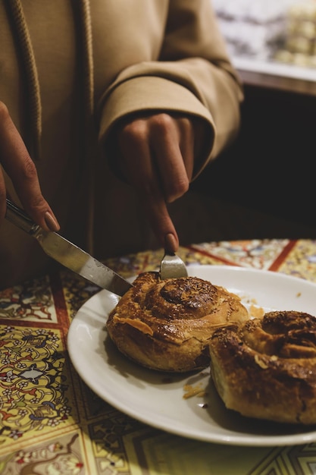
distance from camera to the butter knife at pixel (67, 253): 61.7 cm
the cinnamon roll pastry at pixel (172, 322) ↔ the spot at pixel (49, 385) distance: 10.1 cm
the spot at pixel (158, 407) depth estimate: 55.1 cm
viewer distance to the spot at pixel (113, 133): 73.4 cm
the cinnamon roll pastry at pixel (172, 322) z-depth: 58.5 cm
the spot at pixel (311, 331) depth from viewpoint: 55.1 cm
